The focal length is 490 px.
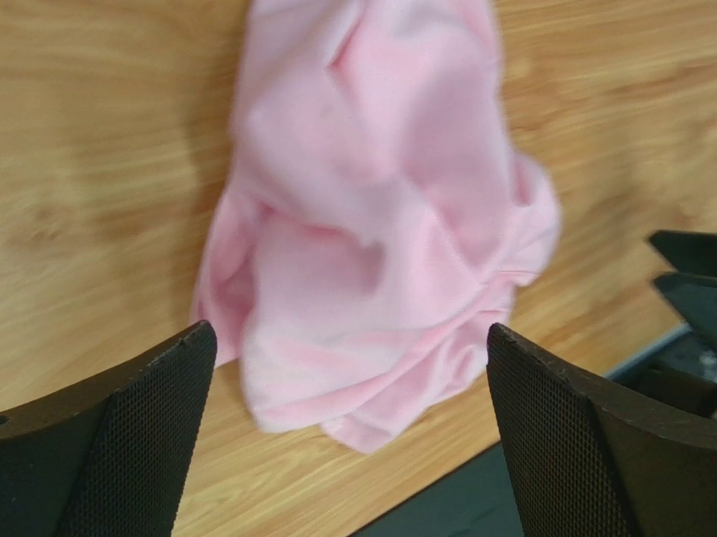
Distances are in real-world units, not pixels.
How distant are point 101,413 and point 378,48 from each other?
9.63 inches

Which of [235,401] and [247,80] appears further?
[235,401]

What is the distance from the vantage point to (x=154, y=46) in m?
0.25

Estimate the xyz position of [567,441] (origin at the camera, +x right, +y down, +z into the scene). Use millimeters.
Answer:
(40, 33, 93)

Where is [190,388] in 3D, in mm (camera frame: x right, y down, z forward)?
(-44, 31, 125)

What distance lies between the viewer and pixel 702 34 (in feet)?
1.51

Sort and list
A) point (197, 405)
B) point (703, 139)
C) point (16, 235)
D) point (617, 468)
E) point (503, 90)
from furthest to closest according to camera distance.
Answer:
point (703, 139) > point (503, 90) > point (16, 235) > point (197, 405) > point (617, 468)

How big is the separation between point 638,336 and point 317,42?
43.1 centimetres

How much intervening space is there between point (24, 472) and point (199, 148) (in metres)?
0.23

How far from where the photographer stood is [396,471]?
14.57 inches

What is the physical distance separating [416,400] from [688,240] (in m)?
0.24

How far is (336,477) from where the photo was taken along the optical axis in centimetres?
34.4

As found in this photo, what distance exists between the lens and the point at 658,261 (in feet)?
1.60

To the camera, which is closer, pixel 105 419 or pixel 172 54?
pixel 105 419

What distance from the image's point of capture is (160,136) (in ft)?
0.84

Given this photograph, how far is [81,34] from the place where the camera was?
0.762ft

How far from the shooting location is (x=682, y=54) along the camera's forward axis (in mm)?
452

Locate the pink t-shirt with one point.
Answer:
(373,224)
